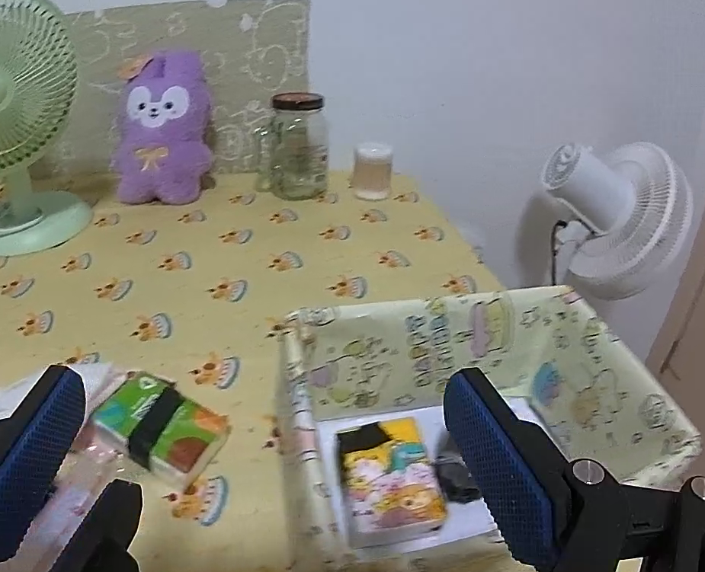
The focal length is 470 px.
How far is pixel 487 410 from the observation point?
0.099m

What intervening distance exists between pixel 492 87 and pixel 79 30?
0.684m

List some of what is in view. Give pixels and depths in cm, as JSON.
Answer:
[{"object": "cake-print tablecloth", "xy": [191, 282], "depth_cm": 44.8}]

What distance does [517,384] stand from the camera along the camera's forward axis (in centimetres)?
32.7

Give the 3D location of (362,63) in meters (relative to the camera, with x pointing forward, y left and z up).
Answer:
(0.674, -0.025, 0.343)

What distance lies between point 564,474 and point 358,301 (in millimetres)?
371

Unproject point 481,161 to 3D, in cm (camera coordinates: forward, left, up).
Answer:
(81.1, -23.9, 21.7)

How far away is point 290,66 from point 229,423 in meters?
0.550

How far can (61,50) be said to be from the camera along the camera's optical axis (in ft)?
1.243

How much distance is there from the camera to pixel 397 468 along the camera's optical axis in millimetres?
249

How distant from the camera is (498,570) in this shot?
0.530 ft

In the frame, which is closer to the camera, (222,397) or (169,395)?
(169,395)

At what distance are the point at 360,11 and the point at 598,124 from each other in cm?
53.7

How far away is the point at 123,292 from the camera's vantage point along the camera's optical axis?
0.424 meters

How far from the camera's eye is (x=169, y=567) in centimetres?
21.1

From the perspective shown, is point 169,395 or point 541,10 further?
point 541,10

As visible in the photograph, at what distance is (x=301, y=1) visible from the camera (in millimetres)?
603

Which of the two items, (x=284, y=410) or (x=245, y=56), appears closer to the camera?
(x=284, y=410)
